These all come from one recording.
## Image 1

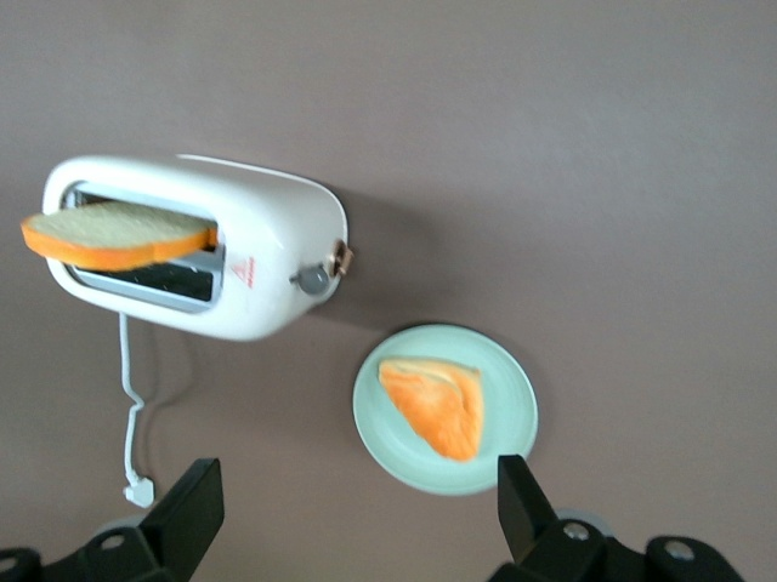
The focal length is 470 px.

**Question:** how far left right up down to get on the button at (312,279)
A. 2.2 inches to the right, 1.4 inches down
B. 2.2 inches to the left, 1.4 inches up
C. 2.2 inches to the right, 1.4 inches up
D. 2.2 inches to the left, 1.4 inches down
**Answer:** B. 2.2 inches to the left, 1.4 inches up

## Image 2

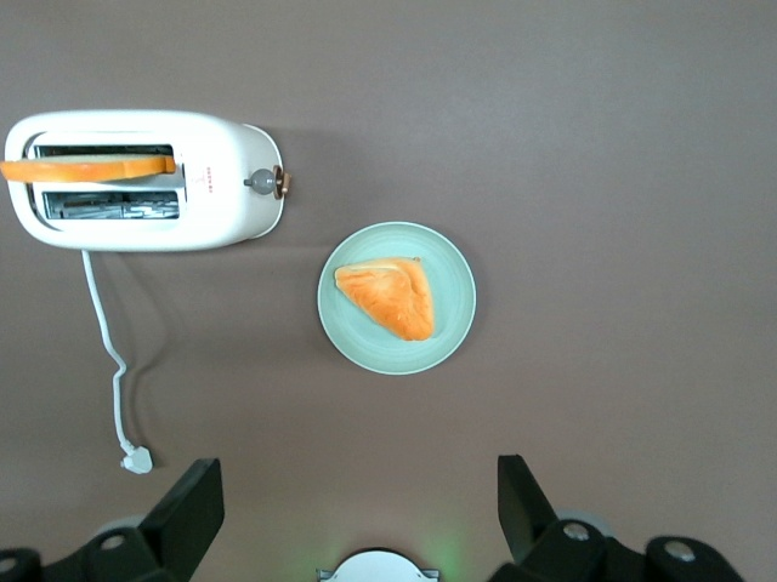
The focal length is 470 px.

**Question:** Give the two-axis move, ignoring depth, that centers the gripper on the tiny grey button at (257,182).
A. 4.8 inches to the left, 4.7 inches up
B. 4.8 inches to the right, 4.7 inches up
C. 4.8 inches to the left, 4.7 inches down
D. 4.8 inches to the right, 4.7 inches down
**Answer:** A. 4.8 inches to the left, 4.7 inches up

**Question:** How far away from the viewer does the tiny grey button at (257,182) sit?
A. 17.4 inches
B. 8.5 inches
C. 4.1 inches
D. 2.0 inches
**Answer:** A. 17.4 inches

